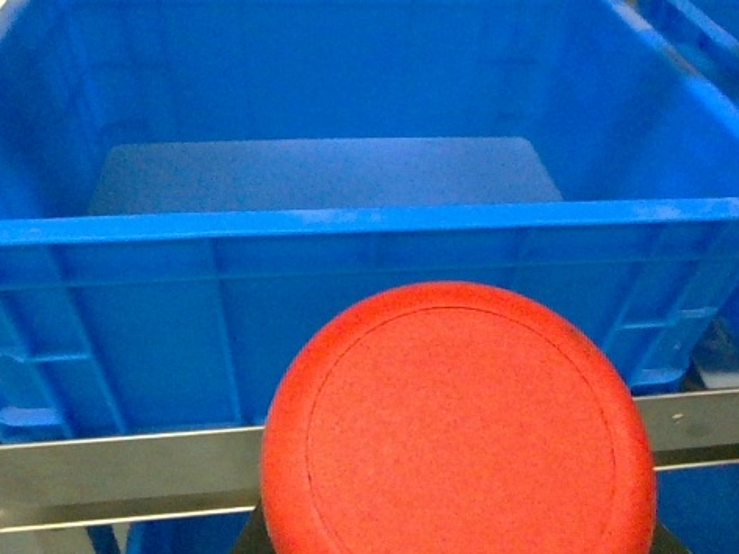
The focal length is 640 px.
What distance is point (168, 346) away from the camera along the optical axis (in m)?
0.30

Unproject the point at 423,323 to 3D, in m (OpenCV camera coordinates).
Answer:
(0.006, 0.005, 0.067)

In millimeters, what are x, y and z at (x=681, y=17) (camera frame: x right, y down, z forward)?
(230, -192, 461)

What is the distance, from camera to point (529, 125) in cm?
58.8

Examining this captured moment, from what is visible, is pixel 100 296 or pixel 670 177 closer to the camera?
pixel 100 296

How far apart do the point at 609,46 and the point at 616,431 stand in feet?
1.51

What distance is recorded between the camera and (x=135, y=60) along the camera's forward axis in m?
0.51

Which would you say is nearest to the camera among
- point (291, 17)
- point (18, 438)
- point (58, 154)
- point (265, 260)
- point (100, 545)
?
point (265, 260)

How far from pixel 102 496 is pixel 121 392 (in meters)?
0.09

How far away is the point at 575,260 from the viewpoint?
0.957ft

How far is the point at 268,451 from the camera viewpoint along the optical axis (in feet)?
0.20

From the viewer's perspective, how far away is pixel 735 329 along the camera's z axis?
1.398 ft

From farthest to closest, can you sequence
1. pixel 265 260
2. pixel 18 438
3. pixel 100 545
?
pixel 100 545
pixel 18 438
pixel 265 260

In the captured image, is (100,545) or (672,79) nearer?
(672,79)

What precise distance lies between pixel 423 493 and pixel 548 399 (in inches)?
0.60

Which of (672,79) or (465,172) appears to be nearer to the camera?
(672,79)

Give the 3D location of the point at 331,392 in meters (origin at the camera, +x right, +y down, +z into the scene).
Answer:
(-0.004, 0.012, 0.063)

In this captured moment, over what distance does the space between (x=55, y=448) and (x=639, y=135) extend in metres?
0.41

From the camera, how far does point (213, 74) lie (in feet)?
1.72

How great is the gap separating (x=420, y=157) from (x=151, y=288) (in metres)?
0.36

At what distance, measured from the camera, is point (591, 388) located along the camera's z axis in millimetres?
66

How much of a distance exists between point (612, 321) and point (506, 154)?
11.44 inches

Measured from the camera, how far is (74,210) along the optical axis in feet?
1.53
